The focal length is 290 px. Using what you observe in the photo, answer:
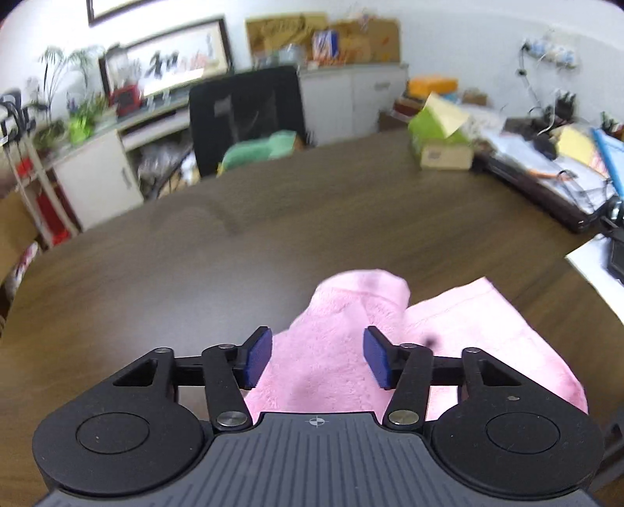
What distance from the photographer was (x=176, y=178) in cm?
127.1

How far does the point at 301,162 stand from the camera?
1.603ft

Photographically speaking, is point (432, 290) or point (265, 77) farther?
point (265, 77)

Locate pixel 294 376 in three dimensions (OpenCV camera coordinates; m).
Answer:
(-0.017, 0.079, 0.196)

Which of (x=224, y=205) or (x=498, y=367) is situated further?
(x=224, y=205)

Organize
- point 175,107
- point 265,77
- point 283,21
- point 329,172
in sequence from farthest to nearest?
point 283,21
point 175,107
point 265,77
point 329,172

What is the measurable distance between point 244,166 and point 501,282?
0.45 metres

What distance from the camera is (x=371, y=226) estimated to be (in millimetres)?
338

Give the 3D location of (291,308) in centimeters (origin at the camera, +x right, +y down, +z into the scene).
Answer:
(-2.5, 4.0, 26.2)

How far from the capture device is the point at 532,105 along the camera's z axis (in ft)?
2.74

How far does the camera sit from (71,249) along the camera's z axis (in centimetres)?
38.2

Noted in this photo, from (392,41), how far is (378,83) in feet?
1.00

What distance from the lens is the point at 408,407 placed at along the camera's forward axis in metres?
0.06

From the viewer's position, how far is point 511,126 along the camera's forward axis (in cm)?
63.5

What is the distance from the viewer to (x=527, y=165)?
350 millimetres

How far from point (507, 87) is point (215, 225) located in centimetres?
132.1

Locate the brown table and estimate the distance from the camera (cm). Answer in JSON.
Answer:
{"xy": [195, 273], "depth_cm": 30.7}

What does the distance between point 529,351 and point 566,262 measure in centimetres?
16.5
